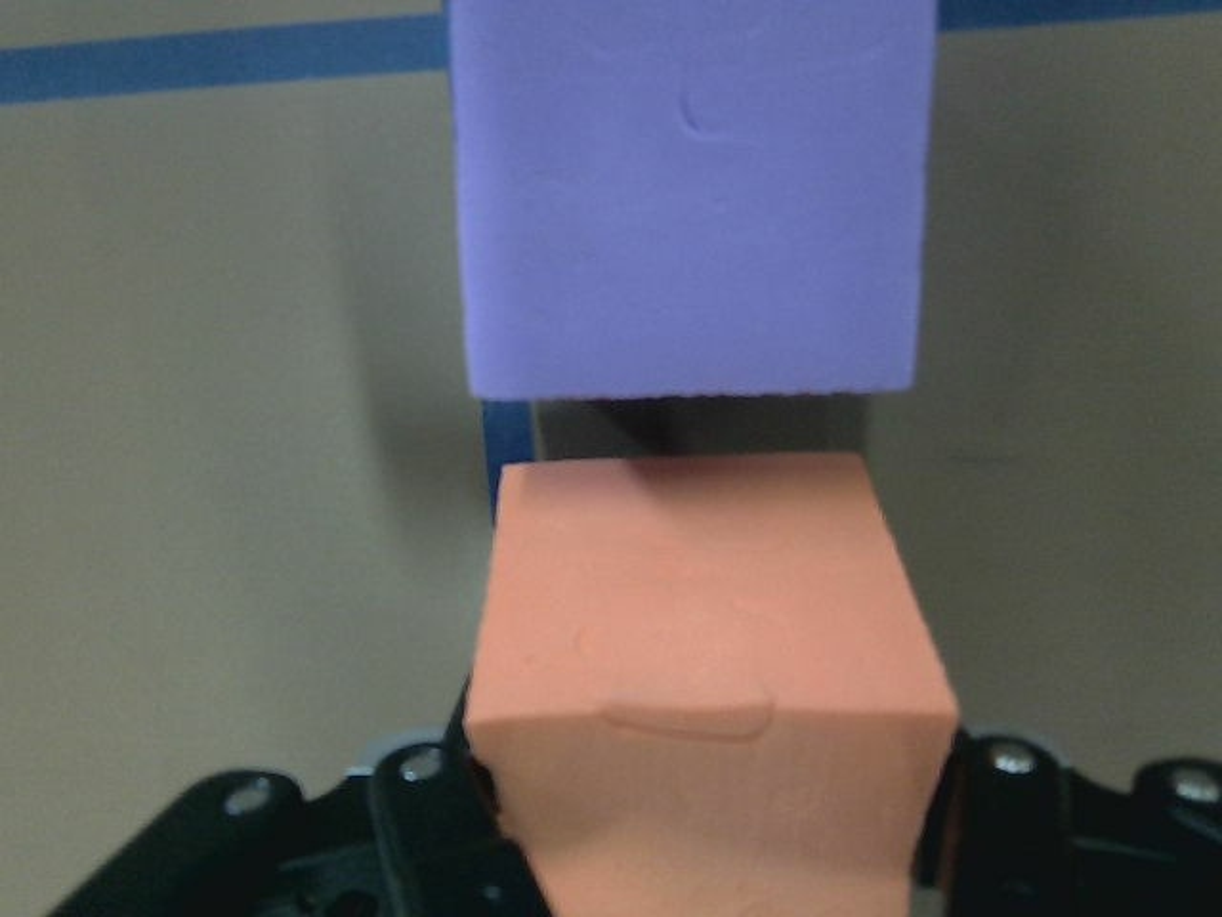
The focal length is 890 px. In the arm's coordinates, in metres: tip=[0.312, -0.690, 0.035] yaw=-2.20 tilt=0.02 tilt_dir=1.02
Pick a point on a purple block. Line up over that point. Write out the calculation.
Purple block: pixel (699, 190)
Where the gripper would land: (690, 672)
Offset right in the image: about 0.001 m
Offset up in the image: about 0.081 m
Image right, in the arm's axes = (cos(yaw), sin(yaw)) = (cos(-2.20), sin(-2.20)) = (-0.589, -0.808)
Image up, in the arm's axes = (-sin(yaw), cos(yaw)) = (0.808, -0.589)
Move = offset right * image right + offset up * image up = 0.001 * (-0.589, -0.808) + 0.081 * (0.808, -0.589) = (0.065, -0.049) m
Target = tip + move = (0.312, -0.690) + (0.065, -0.049) = (0.377, -0.739) m
Length of the move = sqrt(0.065^2 + (-0.049)^2) = 0.081 m
Lined up before the move (within 0.02 m)? 0.081 >= 0.02, so no
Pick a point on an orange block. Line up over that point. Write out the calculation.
Orange block: pixel (707, 650)
Where the gripper would land: (690, 672)
Offset right in the image: about 0.001 m
Offset up in the image: about 0.021 m
Image right, in the arm's axes = (cos(yaw), sin(yaw)) = (cos(-2.20), sin(-2.20)) = (-0.589, -0.808)
Image up, in the arm's axes = (-sin(yaw), cos(yaw)) = (0.808, -0.589)
Move = offset right * image right + offset up * image up = 0.001 * (-0.589, -0.808) + 0.021 * (0.808, -0.589) = (0.016, -0.013) m
Target = tip + move = (0.312, -0.690) + (0.016, -0.013) = (0.328, -0.703) m
Length of the move = sqrt(0.016^2 + (-0.013)^2) = 0.021 m
Lined up before the move (within 0.02 m)? 0.021 >= 0.02, so no
